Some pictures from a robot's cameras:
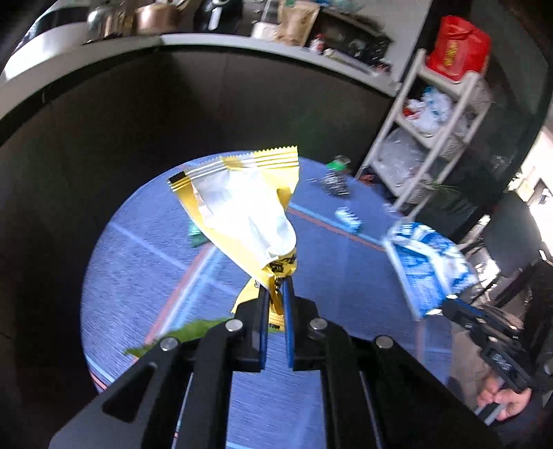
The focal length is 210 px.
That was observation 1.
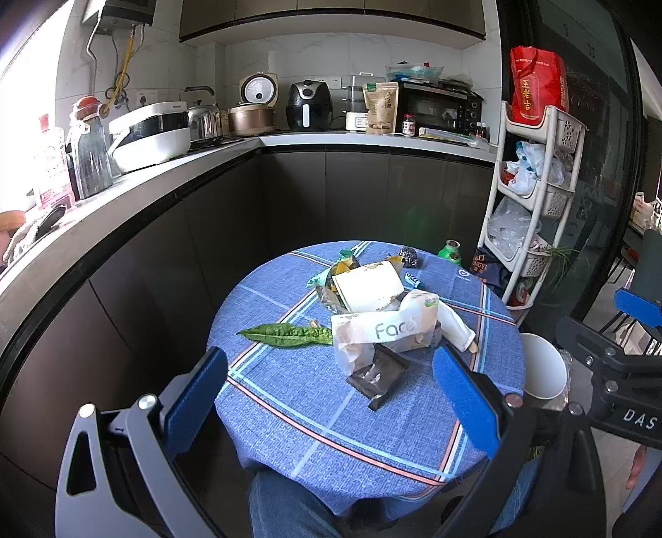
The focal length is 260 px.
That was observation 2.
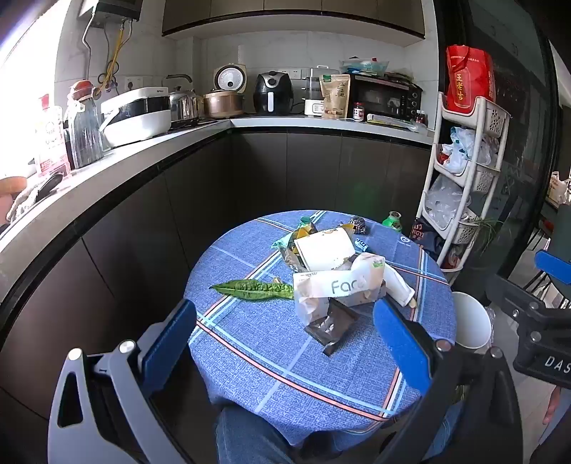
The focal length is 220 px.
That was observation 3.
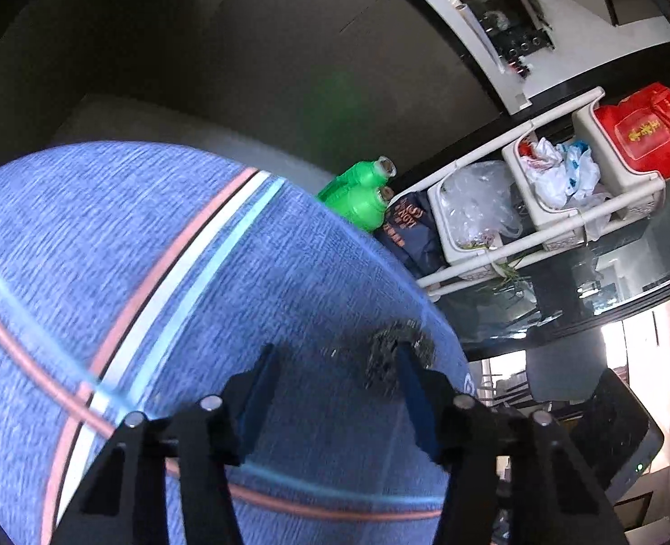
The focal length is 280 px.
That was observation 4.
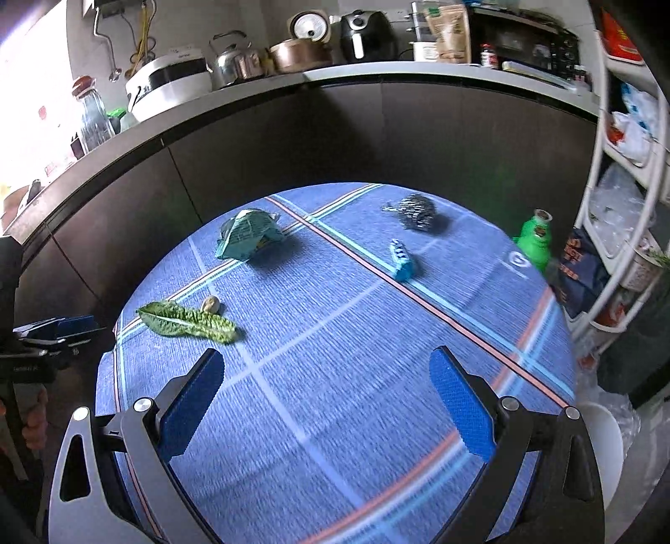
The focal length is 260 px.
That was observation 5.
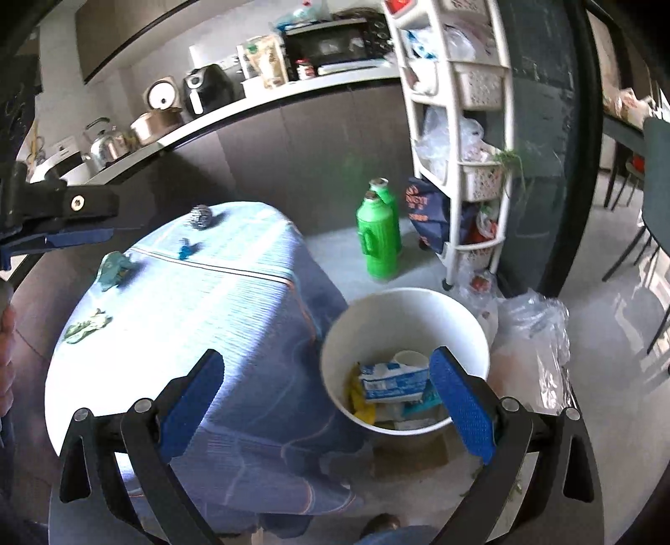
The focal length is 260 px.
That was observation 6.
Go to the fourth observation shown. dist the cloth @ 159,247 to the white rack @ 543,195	76.9cm
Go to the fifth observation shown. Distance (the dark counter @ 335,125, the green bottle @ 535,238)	88.4cm
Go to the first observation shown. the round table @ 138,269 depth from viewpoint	20.0cm
